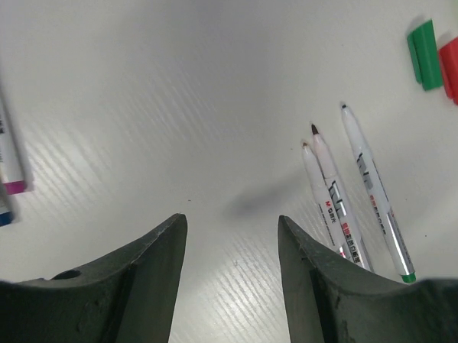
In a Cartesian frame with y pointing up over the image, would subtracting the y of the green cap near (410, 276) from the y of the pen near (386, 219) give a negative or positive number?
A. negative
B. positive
B.
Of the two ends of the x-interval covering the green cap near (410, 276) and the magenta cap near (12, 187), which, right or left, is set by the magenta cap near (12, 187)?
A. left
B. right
A.
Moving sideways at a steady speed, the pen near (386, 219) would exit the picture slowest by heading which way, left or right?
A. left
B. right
A.
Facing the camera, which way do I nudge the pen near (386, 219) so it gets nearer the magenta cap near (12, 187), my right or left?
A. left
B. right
B.
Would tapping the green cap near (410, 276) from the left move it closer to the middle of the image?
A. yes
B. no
B.
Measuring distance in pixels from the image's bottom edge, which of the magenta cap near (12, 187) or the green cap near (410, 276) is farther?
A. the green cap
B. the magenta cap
B.
